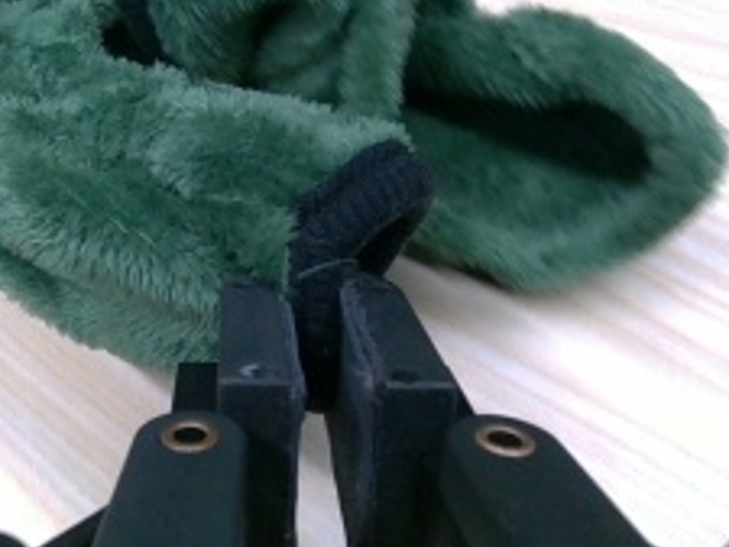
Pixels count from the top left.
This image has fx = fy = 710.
Q: Tell me how far into the scene the dark ribbed cuff located at [361, 215] sits, measured from the camera.
A: 10.1 cm
Q: What distance is there between the surface at [241, 338] and the dark ribbed cuff located at [361, 215]?
A: 2.9 cm
Q: I'm checking: the surface at [526, 383] further than 8.7 cm from the camera? Answer yes or no.
A: Yes
Q: What's the range from the camera to the surface at [286, 425]?
A: 7.4 cm
Q: dist the surface at [526, 383] to the surface at [558, 218]?
A: 4.2 cm
